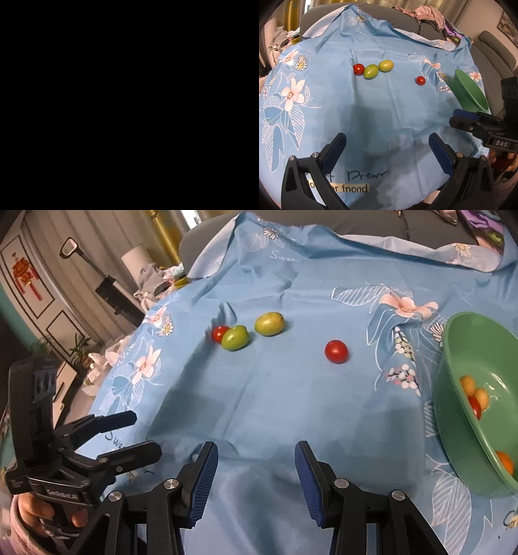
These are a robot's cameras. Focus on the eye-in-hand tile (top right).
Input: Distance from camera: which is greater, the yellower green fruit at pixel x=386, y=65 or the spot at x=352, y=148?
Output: The yellower green fruit at pixel x=386, y=65.
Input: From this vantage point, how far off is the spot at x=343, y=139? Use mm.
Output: 97 mm.
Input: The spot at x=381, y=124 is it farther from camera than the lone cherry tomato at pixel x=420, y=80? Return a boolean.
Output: False
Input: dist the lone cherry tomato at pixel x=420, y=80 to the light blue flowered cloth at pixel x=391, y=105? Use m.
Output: 0.128 m.
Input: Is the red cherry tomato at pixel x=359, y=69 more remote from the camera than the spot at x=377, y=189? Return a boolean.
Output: True
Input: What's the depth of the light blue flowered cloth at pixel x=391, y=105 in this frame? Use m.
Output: 0.213 m.
